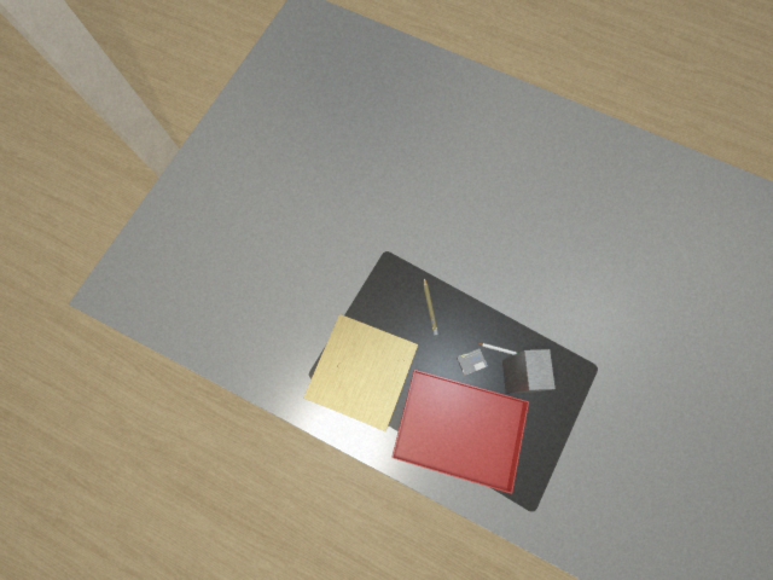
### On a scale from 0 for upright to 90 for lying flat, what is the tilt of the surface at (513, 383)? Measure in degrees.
Around 0°

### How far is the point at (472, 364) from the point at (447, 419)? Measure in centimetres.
Around 13.3 centimetres

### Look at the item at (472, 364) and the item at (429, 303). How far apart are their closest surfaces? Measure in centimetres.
Around 6.4 centimetres

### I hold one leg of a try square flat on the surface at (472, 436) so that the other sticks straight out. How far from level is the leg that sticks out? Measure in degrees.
Around 90°

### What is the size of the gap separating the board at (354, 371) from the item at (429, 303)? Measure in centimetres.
Around 4.3 centimetres

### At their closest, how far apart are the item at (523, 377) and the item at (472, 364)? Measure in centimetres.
Around 3.6 centimetres

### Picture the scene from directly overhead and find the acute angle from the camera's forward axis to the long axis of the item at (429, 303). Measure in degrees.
Around 12°

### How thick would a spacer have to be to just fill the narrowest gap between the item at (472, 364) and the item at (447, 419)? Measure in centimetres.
Around 2.0 centimetres

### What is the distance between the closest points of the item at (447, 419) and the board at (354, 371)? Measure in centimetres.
Around 1.1 centimetres

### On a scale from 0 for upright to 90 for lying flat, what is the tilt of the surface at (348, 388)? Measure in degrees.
Around 90°

